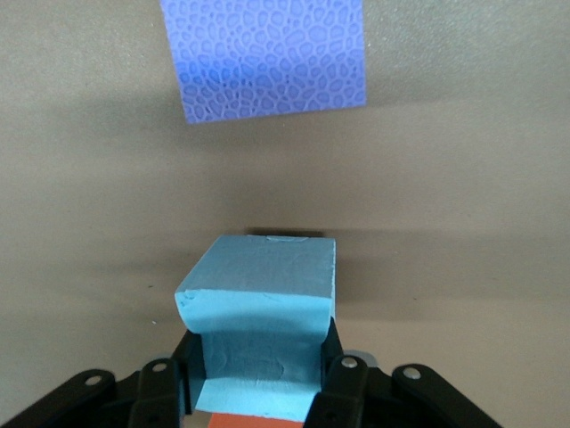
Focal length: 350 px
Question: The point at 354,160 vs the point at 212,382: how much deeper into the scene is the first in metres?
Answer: 0.025 meters

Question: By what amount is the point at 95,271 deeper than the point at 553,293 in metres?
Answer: 0.041 meters

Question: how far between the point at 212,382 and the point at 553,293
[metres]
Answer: 0.183 meters

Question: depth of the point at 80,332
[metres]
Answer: 0.250 meters

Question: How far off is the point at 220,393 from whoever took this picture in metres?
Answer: 0.150 meters

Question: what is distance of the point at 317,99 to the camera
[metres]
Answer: 0.162 meters

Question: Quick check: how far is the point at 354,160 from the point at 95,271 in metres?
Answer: 0.180 meters

